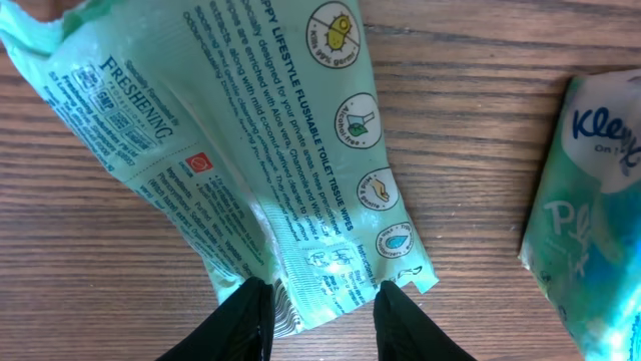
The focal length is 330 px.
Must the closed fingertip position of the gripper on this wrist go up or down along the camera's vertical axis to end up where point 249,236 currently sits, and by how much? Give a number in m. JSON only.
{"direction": "up", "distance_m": 0.019}

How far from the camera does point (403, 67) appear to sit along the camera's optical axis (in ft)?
0.31

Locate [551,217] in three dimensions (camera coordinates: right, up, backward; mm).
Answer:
(76, -12, -107)

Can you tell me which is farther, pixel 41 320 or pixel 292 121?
pixel 41 320

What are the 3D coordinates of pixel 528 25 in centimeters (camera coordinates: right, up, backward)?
(5.8, 4.4, -9.0)

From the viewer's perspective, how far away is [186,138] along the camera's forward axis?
0.236ft

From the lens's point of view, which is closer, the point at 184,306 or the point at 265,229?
the point at 265,229

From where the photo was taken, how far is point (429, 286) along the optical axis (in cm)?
12.8

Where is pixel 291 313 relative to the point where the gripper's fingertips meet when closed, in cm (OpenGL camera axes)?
(-0.9, -1.1, -1.5)

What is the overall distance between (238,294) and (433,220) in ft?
0.25

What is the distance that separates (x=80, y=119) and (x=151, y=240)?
0.214 ft

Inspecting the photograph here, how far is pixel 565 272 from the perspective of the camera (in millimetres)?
100

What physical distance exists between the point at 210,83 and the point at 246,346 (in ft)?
0.20

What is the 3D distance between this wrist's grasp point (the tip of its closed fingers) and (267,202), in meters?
0.03

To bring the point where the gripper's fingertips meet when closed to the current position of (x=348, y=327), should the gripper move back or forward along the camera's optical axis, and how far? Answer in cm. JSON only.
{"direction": "forward", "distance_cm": 5.3}

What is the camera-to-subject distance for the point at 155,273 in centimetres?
12.8

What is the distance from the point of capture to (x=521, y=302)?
14.5 centimetres

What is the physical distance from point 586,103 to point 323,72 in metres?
0.08

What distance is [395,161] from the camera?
109mm

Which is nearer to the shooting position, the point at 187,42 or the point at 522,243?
the point at 187,42

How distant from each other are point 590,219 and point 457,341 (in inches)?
3.77

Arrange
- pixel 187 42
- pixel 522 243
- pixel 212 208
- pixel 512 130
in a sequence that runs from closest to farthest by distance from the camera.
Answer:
1. pixel 187 42
2. pixel 212 208
3. pixel 512 130
4. pixel 522 243

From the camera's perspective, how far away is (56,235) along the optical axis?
118 mm

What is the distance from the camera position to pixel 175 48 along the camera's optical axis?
0.202 ft

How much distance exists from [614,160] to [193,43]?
0.10m

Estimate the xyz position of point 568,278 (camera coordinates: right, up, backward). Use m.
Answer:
(0.076, -0.030, -0.099)

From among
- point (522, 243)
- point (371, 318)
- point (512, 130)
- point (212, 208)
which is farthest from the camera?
point (371, 318)
